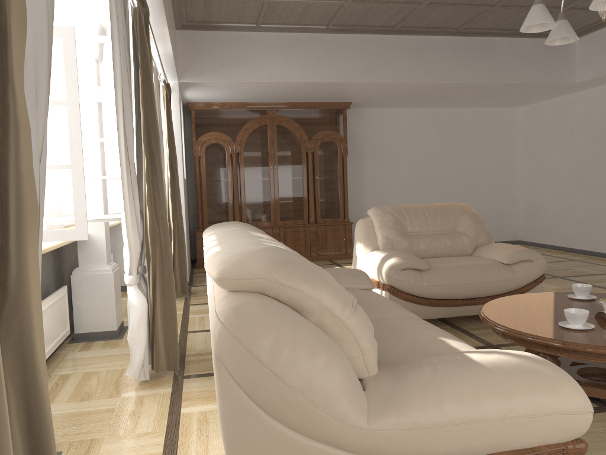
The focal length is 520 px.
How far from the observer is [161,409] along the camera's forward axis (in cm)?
262

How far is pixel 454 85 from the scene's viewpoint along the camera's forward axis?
261 inches

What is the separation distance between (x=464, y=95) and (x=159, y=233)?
18.8 feet

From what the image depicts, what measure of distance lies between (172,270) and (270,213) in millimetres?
4555

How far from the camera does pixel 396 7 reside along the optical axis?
542 cm

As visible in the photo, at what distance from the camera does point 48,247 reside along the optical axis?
2876 mm

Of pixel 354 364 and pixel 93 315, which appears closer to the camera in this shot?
pixel 354 364

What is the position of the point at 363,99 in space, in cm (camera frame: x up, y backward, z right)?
(182, -748, 86)

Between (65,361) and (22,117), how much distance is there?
2.97 metres

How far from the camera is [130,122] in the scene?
2662mm

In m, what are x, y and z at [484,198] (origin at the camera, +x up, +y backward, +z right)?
(0.49, -8.81, 3.05)

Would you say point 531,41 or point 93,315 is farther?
point 531,41

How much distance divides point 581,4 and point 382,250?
369 centimetres

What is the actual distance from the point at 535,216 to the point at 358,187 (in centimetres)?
292

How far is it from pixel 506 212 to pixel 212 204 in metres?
4.95

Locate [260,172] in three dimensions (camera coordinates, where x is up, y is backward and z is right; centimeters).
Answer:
(79, -749, -61)

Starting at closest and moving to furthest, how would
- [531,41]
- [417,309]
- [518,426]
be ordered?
1. [518,426]
2. [417,309]
3. [531,41]

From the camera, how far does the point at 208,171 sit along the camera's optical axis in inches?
290

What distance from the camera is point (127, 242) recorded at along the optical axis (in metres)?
2.87

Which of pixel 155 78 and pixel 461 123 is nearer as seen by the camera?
pixel 155 78

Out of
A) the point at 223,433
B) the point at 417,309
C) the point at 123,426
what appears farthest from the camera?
the point at 417,309

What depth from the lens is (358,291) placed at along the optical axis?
296 centimetres

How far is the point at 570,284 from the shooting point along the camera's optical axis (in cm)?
535
